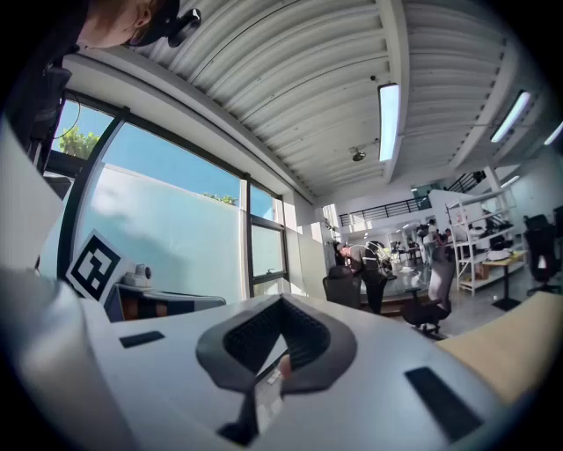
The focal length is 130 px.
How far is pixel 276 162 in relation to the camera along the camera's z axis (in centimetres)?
180.7

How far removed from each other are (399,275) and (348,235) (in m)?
3.400

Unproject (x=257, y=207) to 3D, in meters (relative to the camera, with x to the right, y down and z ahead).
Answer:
(-0.389, -0.287, 1.975)

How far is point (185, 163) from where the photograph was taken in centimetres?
110.9

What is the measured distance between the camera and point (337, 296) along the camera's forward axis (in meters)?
1.488

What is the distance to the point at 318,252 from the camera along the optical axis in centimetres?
194.9

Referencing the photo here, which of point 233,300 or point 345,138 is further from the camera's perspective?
point 345,138

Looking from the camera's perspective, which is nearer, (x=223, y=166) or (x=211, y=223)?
(x=211, y=223)

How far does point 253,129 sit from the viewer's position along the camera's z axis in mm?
1365

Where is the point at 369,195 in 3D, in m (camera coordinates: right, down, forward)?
(1.889, -0.681, 2.550)

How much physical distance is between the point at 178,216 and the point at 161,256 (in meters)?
0.382

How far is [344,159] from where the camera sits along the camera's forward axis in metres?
1.960

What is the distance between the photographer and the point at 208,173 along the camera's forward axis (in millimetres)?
1337

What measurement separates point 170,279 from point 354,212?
7.071m

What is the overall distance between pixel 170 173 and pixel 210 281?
3.626ft

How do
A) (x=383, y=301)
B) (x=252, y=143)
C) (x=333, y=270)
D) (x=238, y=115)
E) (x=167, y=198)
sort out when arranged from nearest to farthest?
(x=167, y=198), (x=238, y=115), (x=252, y=143), (x=333, y=270), (x=383, y=301)

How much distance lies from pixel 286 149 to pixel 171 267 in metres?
1.925

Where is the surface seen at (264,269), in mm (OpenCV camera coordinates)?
(-259, 606, 1785)

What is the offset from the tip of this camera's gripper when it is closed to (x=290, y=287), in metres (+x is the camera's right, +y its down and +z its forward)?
(0.135, 0.960, 1.977)

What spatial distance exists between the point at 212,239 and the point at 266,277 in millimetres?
913

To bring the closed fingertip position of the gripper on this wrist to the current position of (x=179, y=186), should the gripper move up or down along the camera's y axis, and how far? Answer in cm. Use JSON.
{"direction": "up", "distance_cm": 43.5}

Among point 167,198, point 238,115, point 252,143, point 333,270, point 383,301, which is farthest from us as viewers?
point 383,301

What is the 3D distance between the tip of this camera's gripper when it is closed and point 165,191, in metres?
1.372

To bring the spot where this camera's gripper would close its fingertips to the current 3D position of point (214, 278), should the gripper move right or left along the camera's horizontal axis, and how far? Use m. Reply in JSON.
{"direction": "left", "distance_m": 0.685}

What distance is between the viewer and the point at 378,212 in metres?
5.516

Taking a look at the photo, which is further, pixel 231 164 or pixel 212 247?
pixel 231 164

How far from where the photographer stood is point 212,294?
1.144m
